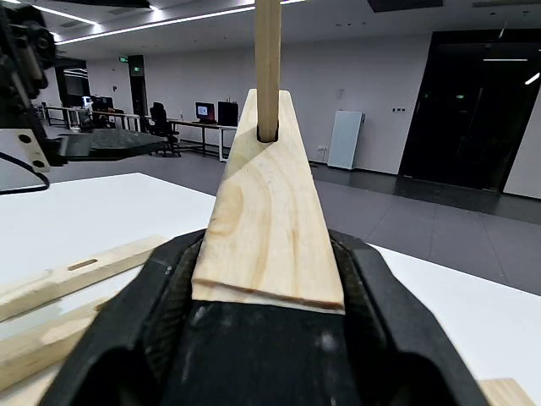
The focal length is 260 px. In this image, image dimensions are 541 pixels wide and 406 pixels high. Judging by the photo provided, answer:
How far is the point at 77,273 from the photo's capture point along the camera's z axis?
28.5 centimetres

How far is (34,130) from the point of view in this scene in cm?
17.9

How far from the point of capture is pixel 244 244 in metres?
0.078

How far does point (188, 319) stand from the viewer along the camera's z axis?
0.063 meters

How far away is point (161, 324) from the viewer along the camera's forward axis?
57mm

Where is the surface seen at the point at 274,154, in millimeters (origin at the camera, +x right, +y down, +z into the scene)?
(2, -27, 109)

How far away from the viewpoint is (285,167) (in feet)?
0.342

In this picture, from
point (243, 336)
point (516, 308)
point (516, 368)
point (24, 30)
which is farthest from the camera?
point (516, 308)

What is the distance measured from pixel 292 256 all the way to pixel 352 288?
19mm

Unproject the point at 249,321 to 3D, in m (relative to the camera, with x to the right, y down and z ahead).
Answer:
(-0.005, 0.025, 0.062)

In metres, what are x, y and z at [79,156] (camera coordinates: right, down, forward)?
(-0.139, -0.045, 0.187)

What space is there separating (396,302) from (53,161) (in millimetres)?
237

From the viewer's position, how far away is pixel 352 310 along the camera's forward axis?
6.4cm

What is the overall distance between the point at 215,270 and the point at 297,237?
27mm

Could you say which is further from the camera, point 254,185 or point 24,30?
point 24,30

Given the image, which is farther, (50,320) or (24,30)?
(50,320)

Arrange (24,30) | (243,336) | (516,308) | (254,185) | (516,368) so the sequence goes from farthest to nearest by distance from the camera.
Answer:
(516,308)
(516,368)
(24,30)
(254,185)
(243,336)

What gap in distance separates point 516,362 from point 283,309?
1.019 feet

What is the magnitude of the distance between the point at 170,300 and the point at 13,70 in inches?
8.26

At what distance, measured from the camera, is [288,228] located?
8.3 cm

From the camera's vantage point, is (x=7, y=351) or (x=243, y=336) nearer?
(x=243, y=336)

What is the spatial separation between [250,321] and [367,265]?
1.32 inches

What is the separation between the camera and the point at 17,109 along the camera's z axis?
0.557 ft
